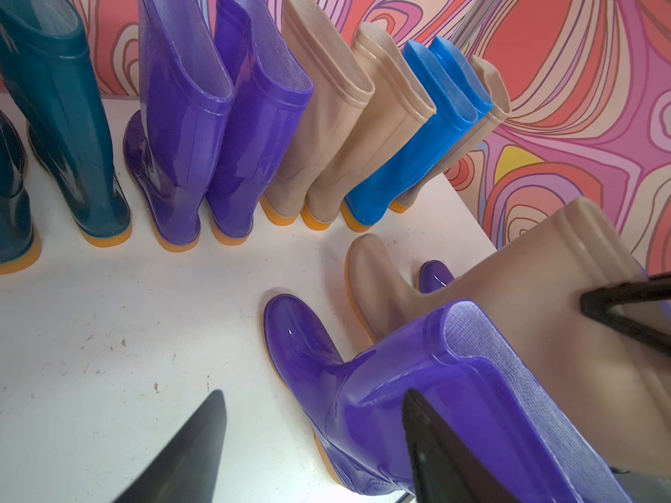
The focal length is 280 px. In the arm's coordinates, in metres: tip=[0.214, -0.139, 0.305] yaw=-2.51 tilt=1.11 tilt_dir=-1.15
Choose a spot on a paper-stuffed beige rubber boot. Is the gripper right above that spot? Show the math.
Paper-stuffed beige rubber boot: pixel (632, 399)
Where the gripper would land: (214, 440)
Error right in the image ≈ 0.266 m
Error up in the image ≈ 0.018 m
Image right, in the arm's axes = (cos(yaw), sin(yaw)) = (cos(-2.51), sin(-2.51)) = (-0.807, -0.590)
Image up, in the arm's axes = (-sin(yaw), cos(yaw)) = (0.590, -0.807)
Move = error right × image right + error up × image up = 0.266 × (-0.807, -0.590) + 0.018 × (0.590, -0.807) = (-0.204, -0.171) m
New position = tip + move = (0.214, -0.139) + (-0.204, -0.171) = (0.010, -0.310) m
Length of the move = √((-0.204)² + (-0.171)²) = 0.266 m
Lined up (within 0.02 m)? 0.266 ≥ 0.02, so no
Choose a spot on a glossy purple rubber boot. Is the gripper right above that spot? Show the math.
Glossy purple rubber boot: pixel (174, 133)
Where the gripper would land: (214, 440)
Error right in the image ≈ -0.092 m
Error up in the image ≈ 0.190 m
Image right, in the arm's axes = (cos(yaw), sin(yaw)) = (cos(-2.51), sin(-2.51)) = (-0.807, -0.590)
Image up, in the arm's axes = (-sin(yaw), cos(yaw)) = (0.590, -0.807)
Move = error right × image right + error up × image up = -0.092 × (-0.807, -0.590) + 0.190 × (0.590, -0.807) = (0.186, -0.099) m
New position = tip + move = (0.214, -0.139) + (0.186, -0.099) = (0.400, -0.238) m
Length of the move = √(0.186² + (-0.099)²) = 0.211 m
Lined up (within 0.02 m)? 0.211 ≥ 0.02, so no
